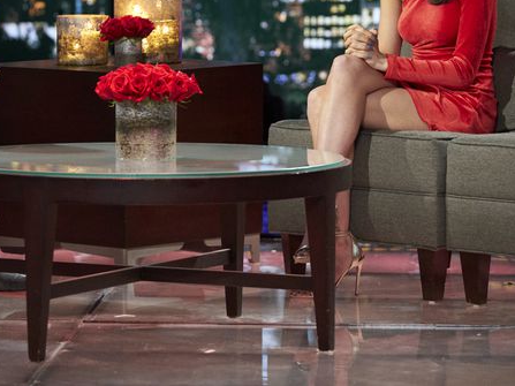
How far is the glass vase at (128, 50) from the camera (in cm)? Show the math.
Edges: (112, 55), (144, 55)
Actual size ≈ 9.5 cm
Size in the image = 144 - 112 = 32 px
Focal length ≈ 3130 px
Distance from the camera = focal length × actual size / size in the image = 3130 × 9.5 / 32 = 929.2 cm
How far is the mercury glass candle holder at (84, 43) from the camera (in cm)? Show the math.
Edges: (56, 45), (108, 46)
Actual size ≈ 16.2 cm
Size in the image = √((108 - 56)² + (46 - 45)²) = 52 px
Distance from the camera = focal length × actual size / size in the image = 3130 × 16.2 / 52 = 975.1 cm
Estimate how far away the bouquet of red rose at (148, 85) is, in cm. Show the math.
Edges: (94, 89), (201, 89)
Actual size ≈ 25.3 cm
Size in the image = 201 - 94 = 107 px
Distance from the camera = focal length × actual size / size in the image = 3130 × 25.3 / 107 = 740.1 cm
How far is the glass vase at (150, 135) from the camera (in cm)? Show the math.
Edges: (115, 131), (177, 131)
Actual size ≈ 14.7 cm
Size in the image = 177 - 115 = 62 px
Distance from the camera = focal length × actual size / size in the image = 3130 × 14.7 / 62 = 742.1 cm
